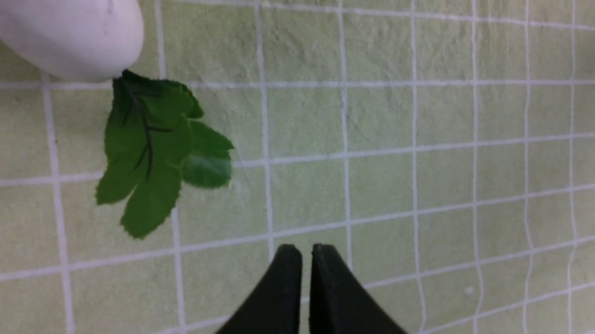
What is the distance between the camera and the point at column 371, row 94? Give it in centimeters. 24.3 centimeters or so.
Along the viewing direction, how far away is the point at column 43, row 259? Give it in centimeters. Estimated at 18.3 centimeters.
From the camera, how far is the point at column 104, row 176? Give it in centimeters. 16.3 centimeters or so.
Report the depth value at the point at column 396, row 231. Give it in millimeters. I'd estimate 257 millimeters.
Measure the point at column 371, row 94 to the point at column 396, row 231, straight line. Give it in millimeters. My estimate is 85 millimeters.
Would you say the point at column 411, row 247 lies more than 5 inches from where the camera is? yes
